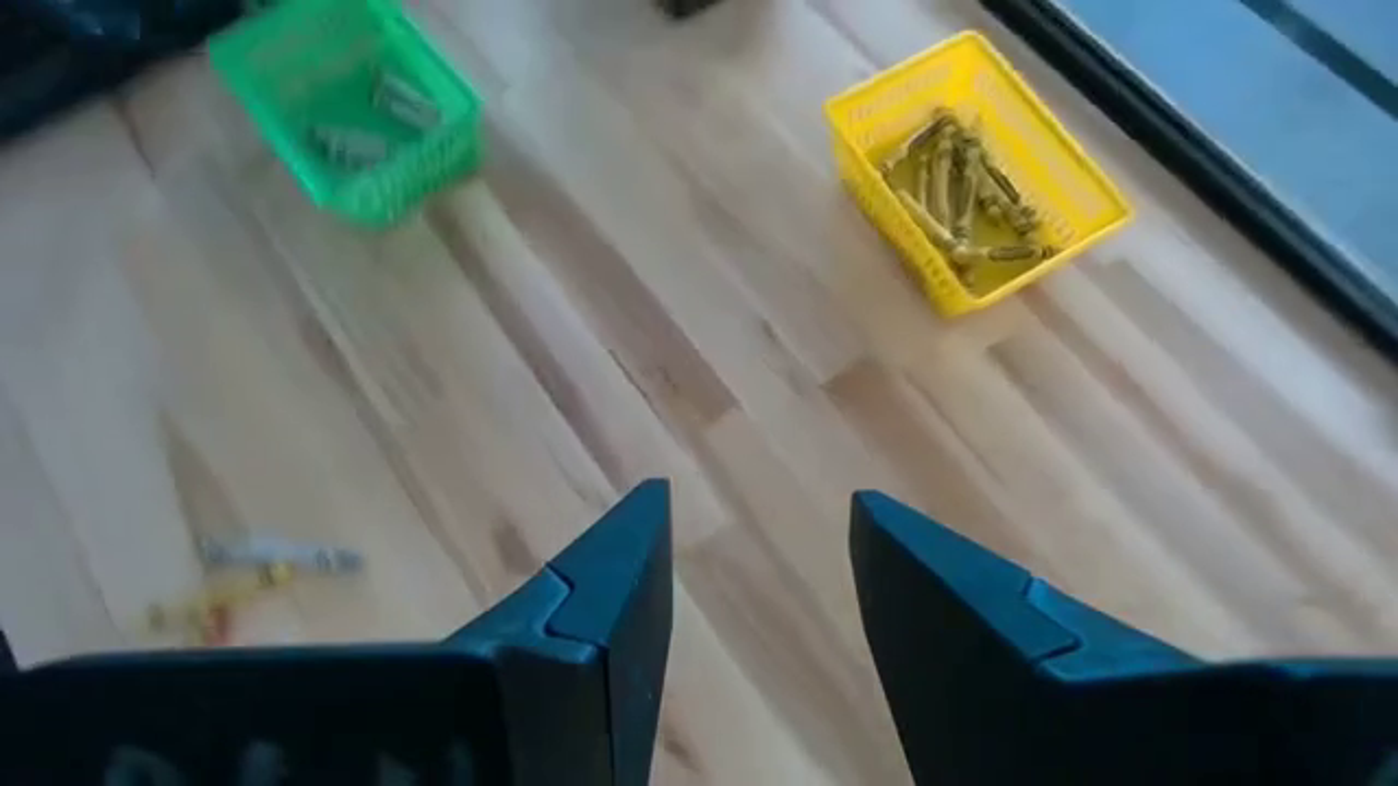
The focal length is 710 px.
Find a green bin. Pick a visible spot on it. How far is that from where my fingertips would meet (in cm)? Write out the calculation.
Where the fingertips would meet: pixel (782, 515), depth: about 10.9 cm
Green bin: pixel (350, 99), depth: about 48.8 cm
Ahead = object depth - fingertip depth = 48.8 - 10.9 = 37.9 cm
Right of the fingertips: about -26.3 cm
Down from the fingertips: about -22.4 cm
Total distance = sqrt(ahead^2 + right^2 + down^2) = sqrt(37.9^2 + (-26.3)^2 + (-22.4)^2) = 51.3 cm
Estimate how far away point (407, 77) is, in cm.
48.7
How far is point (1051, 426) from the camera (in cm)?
41.3
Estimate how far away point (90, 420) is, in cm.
42.4
